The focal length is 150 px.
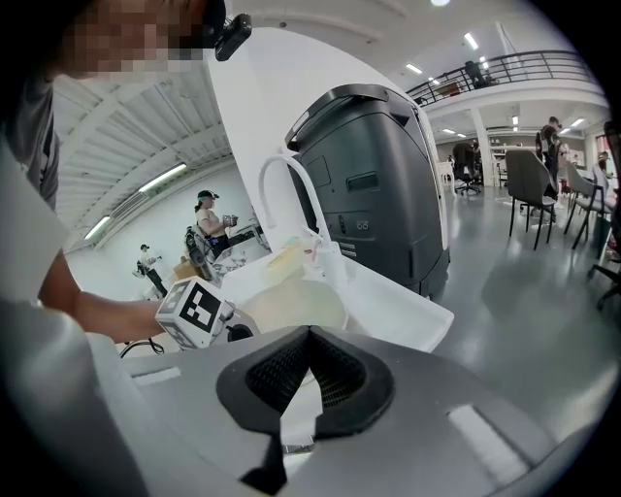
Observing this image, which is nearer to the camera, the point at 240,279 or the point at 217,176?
the point at 240,279

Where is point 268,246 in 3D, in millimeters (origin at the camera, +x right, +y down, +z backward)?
(-333, -45, -1101)

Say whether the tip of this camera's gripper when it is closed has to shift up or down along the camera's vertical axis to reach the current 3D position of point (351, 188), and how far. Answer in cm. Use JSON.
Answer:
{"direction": "up", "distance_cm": 29.2}

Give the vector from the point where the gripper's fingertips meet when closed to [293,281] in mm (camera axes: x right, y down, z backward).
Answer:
(-48, 38, -329)

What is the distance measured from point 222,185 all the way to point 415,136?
13.423ft

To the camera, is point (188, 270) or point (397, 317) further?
point (188, 270)

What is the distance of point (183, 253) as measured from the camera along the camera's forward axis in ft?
10.70

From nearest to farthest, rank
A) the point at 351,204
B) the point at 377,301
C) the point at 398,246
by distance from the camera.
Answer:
the point at 377,301 < the point at 398,246 < the point at 351,204

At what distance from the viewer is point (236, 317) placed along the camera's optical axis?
9.09 inches

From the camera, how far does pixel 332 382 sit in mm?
77

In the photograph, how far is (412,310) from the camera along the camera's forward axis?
221mm

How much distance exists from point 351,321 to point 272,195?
0.69 metres

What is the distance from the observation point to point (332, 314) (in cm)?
31.6

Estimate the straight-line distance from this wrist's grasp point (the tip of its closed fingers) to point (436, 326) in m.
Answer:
0.22

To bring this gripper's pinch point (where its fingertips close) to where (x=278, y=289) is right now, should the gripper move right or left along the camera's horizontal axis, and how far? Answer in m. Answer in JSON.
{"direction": "left", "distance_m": 0.094}

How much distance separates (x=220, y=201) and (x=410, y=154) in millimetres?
4078

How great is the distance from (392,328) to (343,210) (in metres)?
0.49

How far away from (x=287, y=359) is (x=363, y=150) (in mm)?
552

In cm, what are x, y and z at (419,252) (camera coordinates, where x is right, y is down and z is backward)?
(41.1, 0.3, -48.5)

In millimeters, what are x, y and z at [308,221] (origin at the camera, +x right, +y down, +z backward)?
(-20, -173, -831)

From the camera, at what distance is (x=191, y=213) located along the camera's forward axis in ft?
10.21

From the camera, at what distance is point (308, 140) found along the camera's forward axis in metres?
0.57

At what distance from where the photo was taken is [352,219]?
1.914 ft

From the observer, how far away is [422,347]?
0.16m

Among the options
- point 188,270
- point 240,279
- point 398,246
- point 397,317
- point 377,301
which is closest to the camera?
point 397,317

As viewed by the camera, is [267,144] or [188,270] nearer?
[267,144]

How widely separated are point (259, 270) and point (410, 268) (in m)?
0.64
